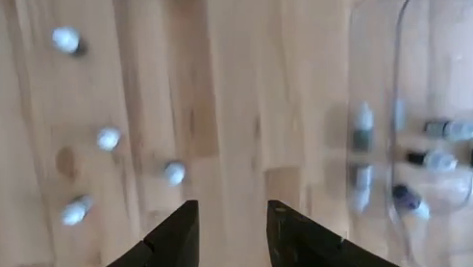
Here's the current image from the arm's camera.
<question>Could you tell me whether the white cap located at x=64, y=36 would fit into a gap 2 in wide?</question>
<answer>yes</answer>
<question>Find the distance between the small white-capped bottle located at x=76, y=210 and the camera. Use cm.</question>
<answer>28</answer>
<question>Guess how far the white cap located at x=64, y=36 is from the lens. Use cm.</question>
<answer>26</answer>
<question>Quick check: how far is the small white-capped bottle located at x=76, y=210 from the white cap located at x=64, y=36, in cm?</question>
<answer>15</answer>
